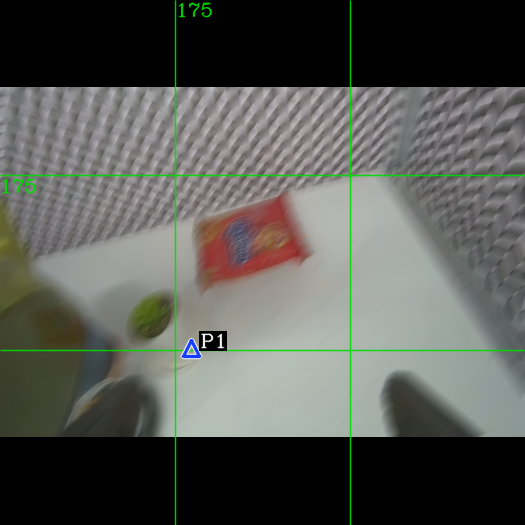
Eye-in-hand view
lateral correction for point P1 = left
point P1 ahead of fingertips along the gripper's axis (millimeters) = 271
